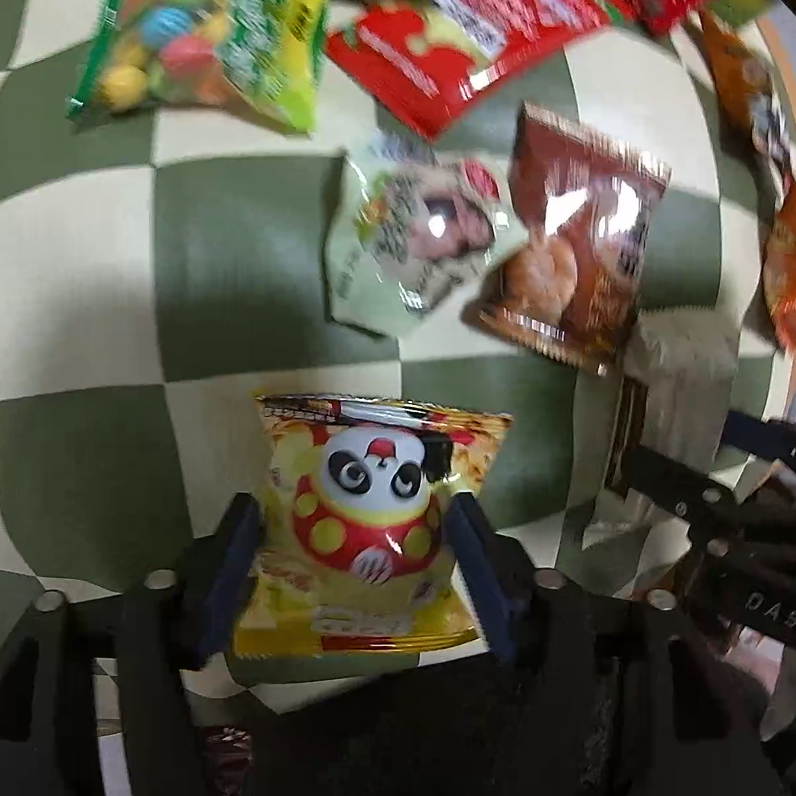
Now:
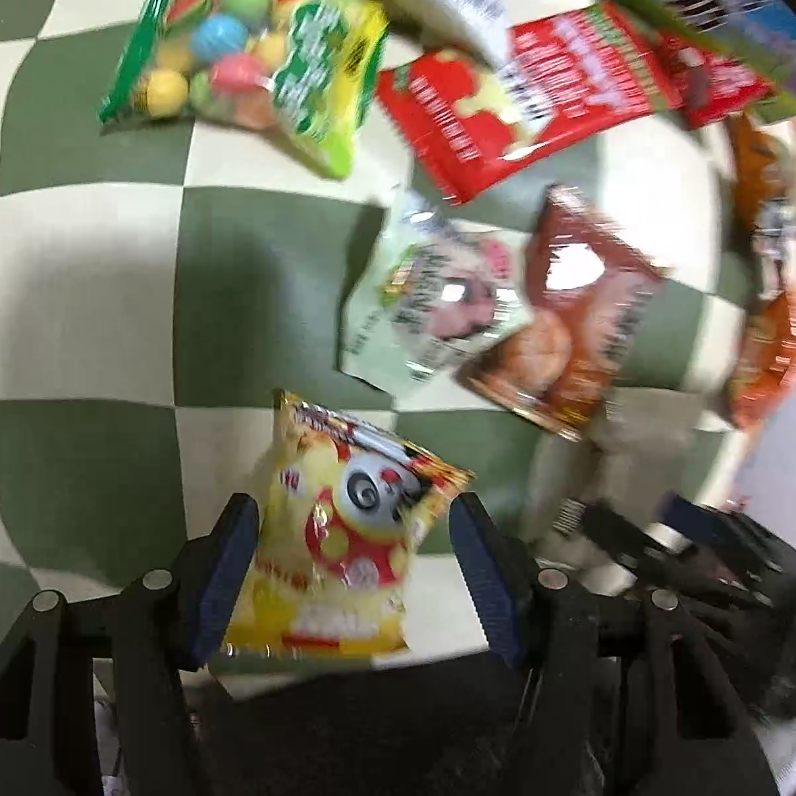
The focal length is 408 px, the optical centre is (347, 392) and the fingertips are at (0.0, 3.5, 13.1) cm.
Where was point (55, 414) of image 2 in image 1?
[51, 409]
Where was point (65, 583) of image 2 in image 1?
[71, 586]
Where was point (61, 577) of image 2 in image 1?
[68, 583]
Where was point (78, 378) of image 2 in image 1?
[69, 369]
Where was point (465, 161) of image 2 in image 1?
[429, 96]
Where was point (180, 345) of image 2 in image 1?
[163, 319]
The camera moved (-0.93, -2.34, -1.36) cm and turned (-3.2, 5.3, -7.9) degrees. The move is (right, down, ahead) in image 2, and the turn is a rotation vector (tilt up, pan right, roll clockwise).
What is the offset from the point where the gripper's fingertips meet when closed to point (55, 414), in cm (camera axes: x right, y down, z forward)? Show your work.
In image 1: (51, 409)
Lens distortion: too large to triangulate
Depth by eye ~ 13.3 cm
Right of the camera ~ -11.7 cm
Down from the camera ~ 0.9 cm
Offset = (right, down, depth) - fingertips = (-11.7, 0.9, 13.3) - (0.0, 3.5, 13.1) = (-11.7, -2.6, 0.2) cm
Would the fingertips close on that exact spot? no
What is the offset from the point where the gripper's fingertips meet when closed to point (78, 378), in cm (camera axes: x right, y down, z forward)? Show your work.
In image 1: (69, 369)
Lens distortion: too large to triangulate
Depth by eye ~ 12.4 cm
Right of the camera ~ -9.7 cm
Down from the camera ~ -0.5 cm
Offset = (right, down, depth) - fingertips = (-9.7, -0.5, 12.4) - (0.0, 3.5, 13.1) = (-9.7, -4.0, -0.7) cm
Would the fingertips close on that exact spot? no
